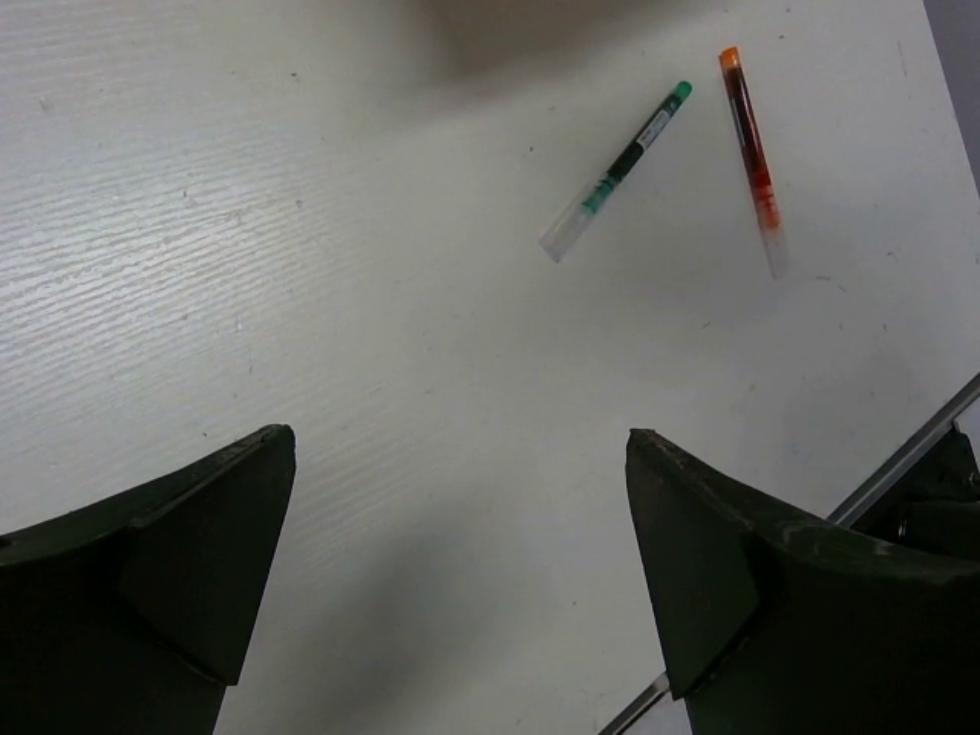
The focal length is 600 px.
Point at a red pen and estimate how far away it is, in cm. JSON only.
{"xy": [751, 146], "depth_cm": 36.7}
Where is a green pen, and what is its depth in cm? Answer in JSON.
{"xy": [620, 153], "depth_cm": 32.1}
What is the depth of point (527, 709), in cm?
28.4
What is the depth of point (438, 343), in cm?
27.2
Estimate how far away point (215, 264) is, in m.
0.23
